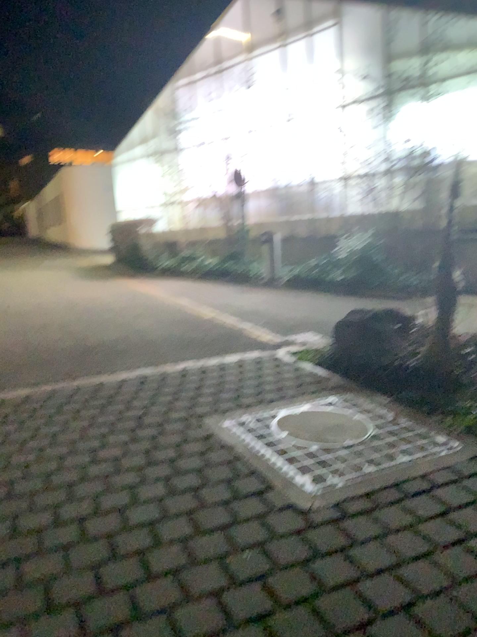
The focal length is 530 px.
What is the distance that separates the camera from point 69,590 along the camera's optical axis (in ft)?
7.05

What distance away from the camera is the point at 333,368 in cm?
482

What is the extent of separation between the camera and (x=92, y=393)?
176 inches

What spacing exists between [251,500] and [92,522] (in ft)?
2.61

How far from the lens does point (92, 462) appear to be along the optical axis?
3.22m

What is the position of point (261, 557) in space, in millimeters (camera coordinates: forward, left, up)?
(2277, -101, -1056)

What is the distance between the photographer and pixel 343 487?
112 inches

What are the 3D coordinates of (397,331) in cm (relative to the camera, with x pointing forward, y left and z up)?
(479, -145, -18)

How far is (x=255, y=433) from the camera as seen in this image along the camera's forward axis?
3.55m

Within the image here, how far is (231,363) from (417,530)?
2.65 meters

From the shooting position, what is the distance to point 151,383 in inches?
182

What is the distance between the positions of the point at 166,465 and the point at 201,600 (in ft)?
3.87

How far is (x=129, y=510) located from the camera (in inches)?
106

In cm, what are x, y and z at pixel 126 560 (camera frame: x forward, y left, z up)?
(229, 48, -107)

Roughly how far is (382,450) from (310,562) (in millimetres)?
1220

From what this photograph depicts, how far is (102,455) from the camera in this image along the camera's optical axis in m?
3.32

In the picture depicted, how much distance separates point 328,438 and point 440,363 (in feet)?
4.91

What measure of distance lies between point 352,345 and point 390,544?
8.80 feet
